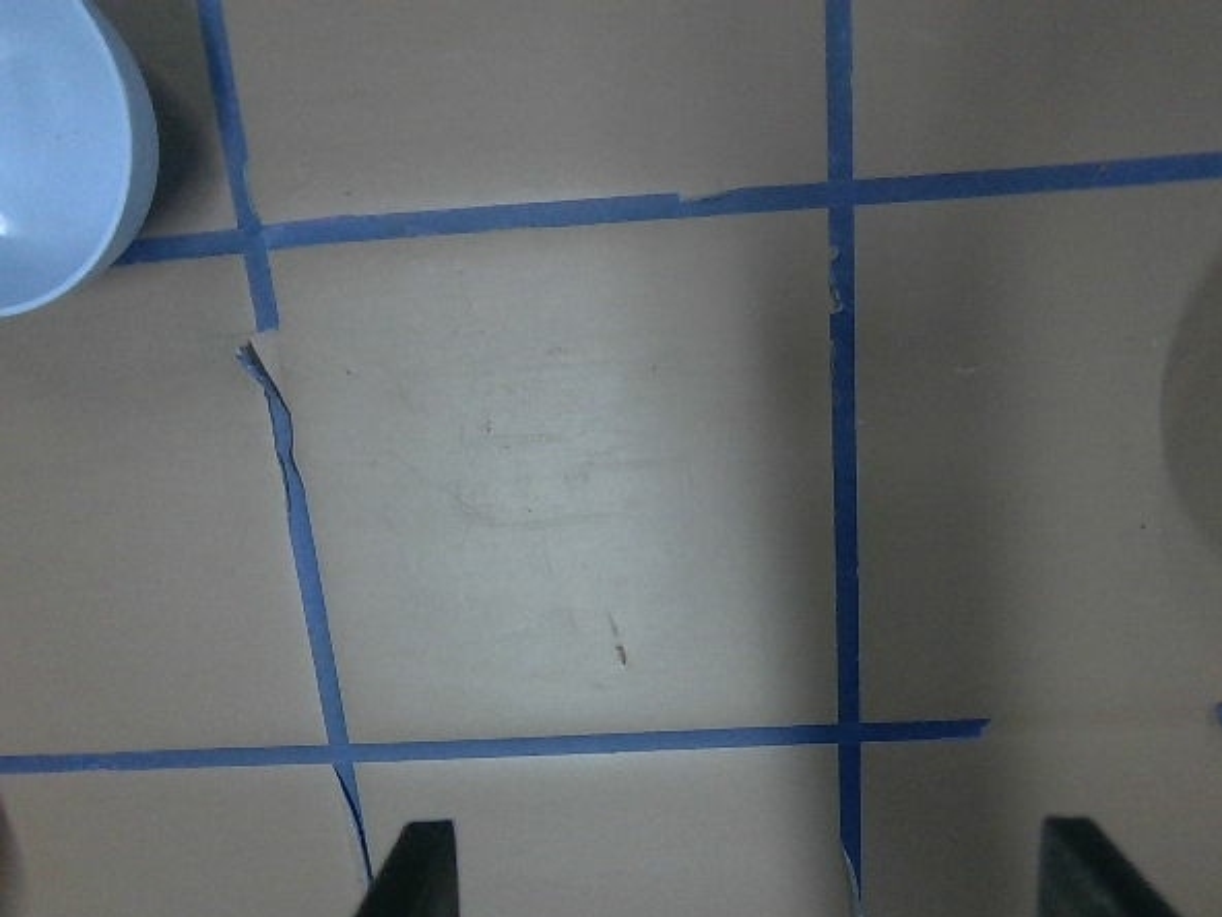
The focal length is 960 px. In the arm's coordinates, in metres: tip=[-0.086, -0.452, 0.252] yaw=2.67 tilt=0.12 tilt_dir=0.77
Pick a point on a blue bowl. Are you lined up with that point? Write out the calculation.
Blue bowl: at (50, 145)
Spot straight below the gripper: (721, 494)
Error right in the image ≈ -0.270 m
Error up in the image ≈ 0.153 m
Image right, in the arm's axes = (cos(yaw), sin(yaw)) = (cos(2.67), sin(2.67)) = (-0.891, 0.454)
Image up, in the arm's axes = (-sin(yaw), cos(yaw)) = (-0.454, -0.891)
Move = error right × image right + error up × image up = -0.270 × (-0.891, 0.454) + 0.153 × (-0.454, -0.891) = (0.171, -0.259) m
New position = tip + move = (-0.086, -0.452) + (0.171, -0.259) = (0.085, -0.711) m
Distance to move = √(0.171² + (-0.259)²) = 0.310 m
Lined up (within 0.02 m)? 0.310 ≥ 0.02, so no
